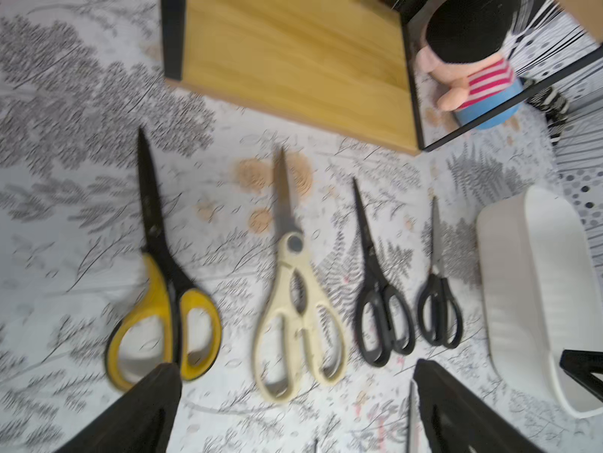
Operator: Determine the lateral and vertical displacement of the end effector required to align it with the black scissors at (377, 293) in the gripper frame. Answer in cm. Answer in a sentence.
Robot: Aligning the claw with the black scissors at (377, 293) in the tool frame takes 8.2 cm right and 7.5 cm down.
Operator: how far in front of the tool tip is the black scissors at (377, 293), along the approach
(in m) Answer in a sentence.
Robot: Moving straight along its axis, the tool tip reaches the level of the black scissors at (377, 293) after 0.130 m.
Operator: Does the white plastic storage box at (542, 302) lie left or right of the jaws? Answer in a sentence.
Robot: With the gripper as reference, the white plastic storage box at (542, 302) sits to the right.
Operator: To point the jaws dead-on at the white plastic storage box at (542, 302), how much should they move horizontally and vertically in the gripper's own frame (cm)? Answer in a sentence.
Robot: Aligning the claw with the white plastic storage box at (542, 302) in the gripper's frame takes 27.3 cm right and 10.5 cm down.
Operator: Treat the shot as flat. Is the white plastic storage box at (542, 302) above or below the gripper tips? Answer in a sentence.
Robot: The white plastic storage box at (542, 302) appears above the gripper tips in the shot.
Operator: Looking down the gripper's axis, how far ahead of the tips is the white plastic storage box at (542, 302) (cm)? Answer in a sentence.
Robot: For the fingertips to be even with the white plastic storage box at (542, 302), the arm must advance 15.0 cm.
